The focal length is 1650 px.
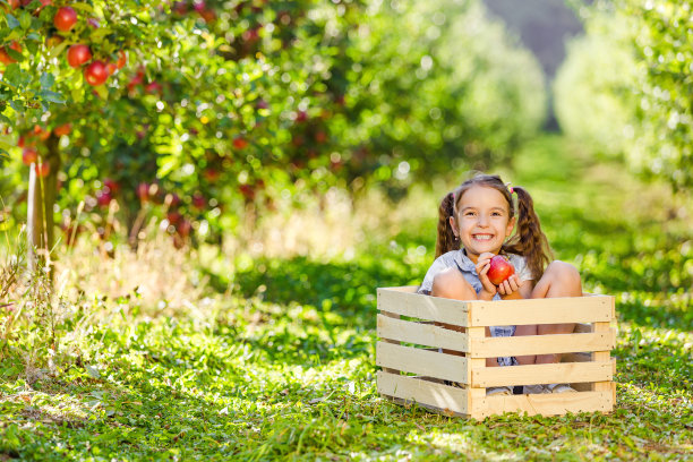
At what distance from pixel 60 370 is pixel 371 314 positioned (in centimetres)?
501

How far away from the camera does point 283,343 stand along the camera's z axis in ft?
36.6

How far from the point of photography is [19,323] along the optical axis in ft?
30.7

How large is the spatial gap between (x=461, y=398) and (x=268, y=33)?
8798 mm

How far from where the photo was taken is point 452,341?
296 inches

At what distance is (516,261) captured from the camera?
8.58 metres

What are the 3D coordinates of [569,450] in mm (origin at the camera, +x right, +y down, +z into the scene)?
(879, 866, 6531)

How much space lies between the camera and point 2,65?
901 centimetres

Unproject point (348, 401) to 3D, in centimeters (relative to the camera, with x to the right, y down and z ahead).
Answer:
(1, 85, 824)

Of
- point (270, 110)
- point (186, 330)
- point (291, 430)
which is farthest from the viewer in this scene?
point (270, 110)

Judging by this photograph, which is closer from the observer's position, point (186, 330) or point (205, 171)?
point (186, 330)

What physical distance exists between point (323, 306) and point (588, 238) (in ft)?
36.0

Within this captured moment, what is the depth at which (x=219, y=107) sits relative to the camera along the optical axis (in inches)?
458

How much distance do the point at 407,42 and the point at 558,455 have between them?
1709cm

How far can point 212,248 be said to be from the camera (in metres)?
16.2

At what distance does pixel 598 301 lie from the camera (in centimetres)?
773

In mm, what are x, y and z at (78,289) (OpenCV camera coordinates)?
(-1759, 383, 10859)

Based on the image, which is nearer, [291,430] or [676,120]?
[291,430]

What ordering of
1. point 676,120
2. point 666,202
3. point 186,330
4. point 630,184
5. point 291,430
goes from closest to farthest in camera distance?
point 291,430 → point 186,330 → point 676,120 → point 666,202 → point 630,184

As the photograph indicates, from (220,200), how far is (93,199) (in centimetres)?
118

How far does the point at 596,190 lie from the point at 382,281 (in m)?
33.8

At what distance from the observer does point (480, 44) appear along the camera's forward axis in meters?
47.8

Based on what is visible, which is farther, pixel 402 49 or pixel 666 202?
pixel 666 202
